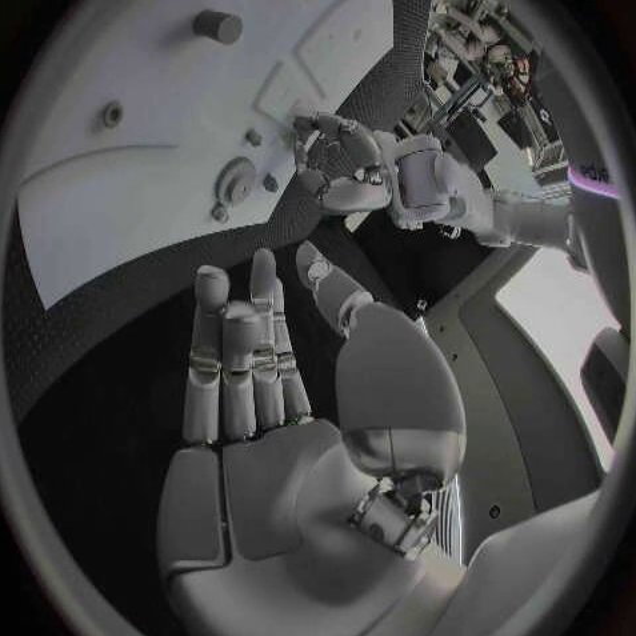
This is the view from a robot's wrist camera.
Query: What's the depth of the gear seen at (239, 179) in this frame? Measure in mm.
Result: 184 millimeters
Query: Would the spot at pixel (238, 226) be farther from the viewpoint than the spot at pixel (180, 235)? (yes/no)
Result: Yes
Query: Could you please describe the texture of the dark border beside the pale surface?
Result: It has a fine, regular texture that looks dotted or mesh-like.
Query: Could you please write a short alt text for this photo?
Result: A fisheye view of two grey robotic hands near a pale surface with small round parts on it.
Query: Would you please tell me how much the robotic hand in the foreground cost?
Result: I'm sorry, but I can't tell the hand's price from a photo.
